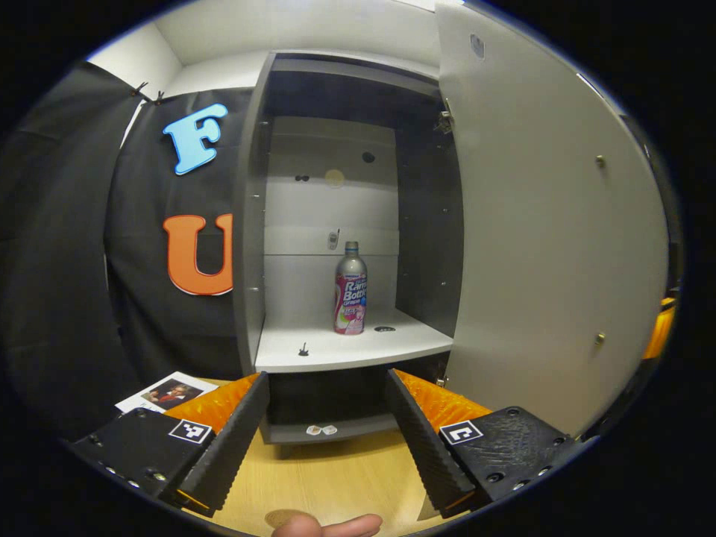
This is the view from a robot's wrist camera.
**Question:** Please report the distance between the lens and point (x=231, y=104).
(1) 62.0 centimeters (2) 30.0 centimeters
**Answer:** 1

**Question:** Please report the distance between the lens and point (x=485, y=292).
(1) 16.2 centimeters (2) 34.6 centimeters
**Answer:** 2

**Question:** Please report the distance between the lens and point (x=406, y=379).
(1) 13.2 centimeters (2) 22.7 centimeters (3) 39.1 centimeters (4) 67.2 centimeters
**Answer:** 1

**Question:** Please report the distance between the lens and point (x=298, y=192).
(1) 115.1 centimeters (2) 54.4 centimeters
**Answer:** 2

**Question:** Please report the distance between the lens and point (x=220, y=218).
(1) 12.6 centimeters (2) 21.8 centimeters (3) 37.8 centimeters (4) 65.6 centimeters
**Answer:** 4

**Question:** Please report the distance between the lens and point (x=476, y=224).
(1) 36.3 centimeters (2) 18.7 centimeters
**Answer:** 1

